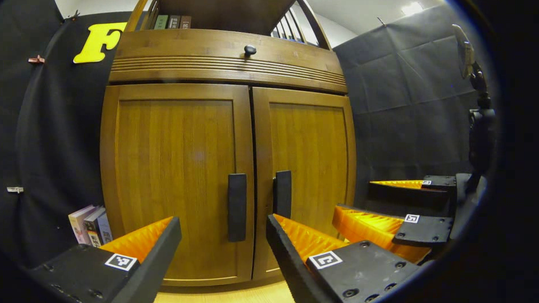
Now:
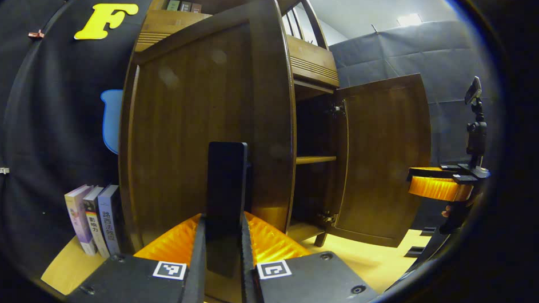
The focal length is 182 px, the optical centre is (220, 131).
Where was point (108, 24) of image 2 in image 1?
[104, 46]
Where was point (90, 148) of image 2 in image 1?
[96, 169]
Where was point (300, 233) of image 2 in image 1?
hidden
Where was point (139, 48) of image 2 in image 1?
[113, 77]
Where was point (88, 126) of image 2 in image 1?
[94, 148]
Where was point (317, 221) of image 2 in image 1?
hidden
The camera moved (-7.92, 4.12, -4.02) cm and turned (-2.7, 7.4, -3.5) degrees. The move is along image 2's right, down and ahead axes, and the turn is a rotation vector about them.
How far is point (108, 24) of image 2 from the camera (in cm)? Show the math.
Match in image 1: (104, 46)
Lens distortion: too large to triangulate
Estimated depth ≈ 64.2 cm
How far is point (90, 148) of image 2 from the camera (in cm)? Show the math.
Match in image 1: (96, 169)
Lens distortion: too large to triangulate
Estimated depth ≈ 60.9 cm
